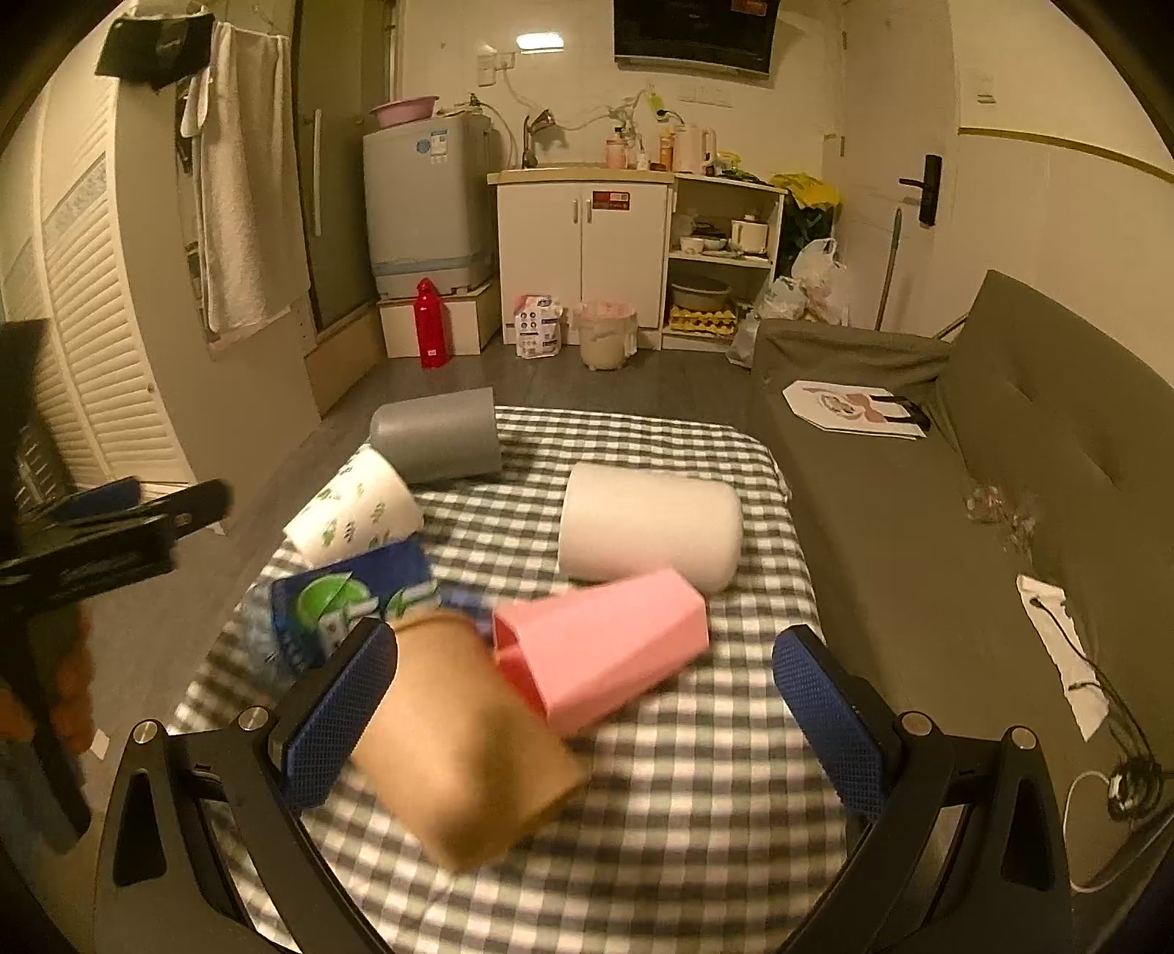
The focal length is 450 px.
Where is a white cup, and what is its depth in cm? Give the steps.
Pixel: (646, 533)
Edge pixels: (561, 519), (742, 539)
Apparent size = sqrt((742 - 561)**2 + (539 - 519)**2) = 182 px
True size ~ 10.1 cm
Depth = focal length * true size / apparent size = 450 * 10.1 / 182 = 25.0 cm
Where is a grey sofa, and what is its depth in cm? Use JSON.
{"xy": [880, 539], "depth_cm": 59.7}
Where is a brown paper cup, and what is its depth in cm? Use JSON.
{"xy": [463, 742], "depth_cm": 13.3}
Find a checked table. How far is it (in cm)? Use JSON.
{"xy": [698, 830], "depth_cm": 16.2}
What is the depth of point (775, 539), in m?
0.316
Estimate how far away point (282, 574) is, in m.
0.277
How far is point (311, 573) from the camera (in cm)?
20.1
